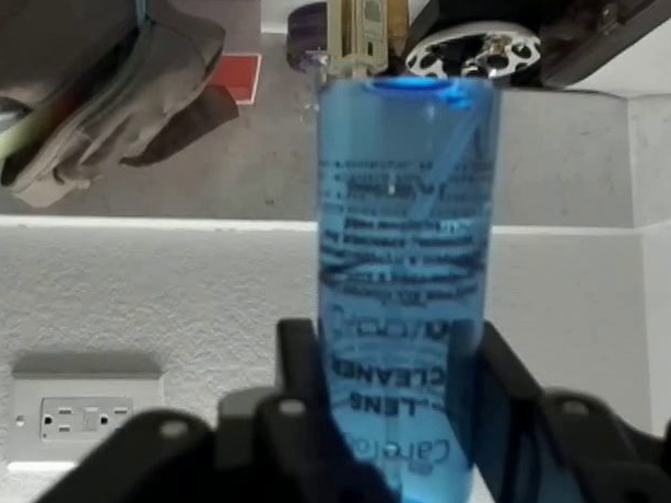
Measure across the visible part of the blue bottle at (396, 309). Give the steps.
Real size ≈ 3.0 cm
Edges: (319, 306), (483, 313)
Size in the image = √((483 - 319)² + (313 - 306)²) = 164 px
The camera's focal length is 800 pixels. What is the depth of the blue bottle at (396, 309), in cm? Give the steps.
Depth = focal length · real size / size in the image = 800 · 3.0 / 164 = 14.6 cm
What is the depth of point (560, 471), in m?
0.11
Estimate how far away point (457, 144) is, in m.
0.13
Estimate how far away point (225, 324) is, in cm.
62.7
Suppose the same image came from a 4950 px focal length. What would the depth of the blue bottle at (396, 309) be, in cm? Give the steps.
Depth = focal length · real size / size in the image = 4950 · 3.0 / 164 = 90.5 cm
